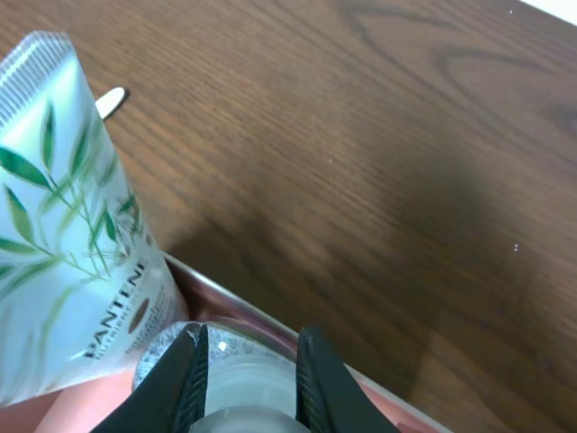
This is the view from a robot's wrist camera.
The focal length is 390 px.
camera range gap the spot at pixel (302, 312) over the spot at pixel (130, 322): 14.1 cm
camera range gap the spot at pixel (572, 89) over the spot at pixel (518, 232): 5.0 cm
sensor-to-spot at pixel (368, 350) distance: 25.9 cm
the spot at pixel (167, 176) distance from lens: 27.7 cm
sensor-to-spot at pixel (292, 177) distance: 29.1 cm
